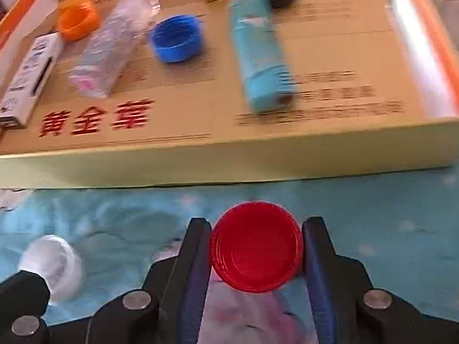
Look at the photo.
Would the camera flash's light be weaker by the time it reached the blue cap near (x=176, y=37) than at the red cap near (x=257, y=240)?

yes

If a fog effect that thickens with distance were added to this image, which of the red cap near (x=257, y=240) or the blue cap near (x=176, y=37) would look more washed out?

the blue cap

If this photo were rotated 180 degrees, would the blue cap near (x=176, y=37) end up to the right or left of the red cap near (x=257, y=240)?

right

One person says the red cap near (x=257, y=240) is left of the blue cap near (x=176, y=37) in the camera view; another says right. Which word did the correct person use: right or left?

right

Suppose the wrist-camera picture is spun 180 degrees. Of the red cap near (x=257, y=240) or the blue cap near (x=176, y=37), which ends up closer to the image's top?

the red cap

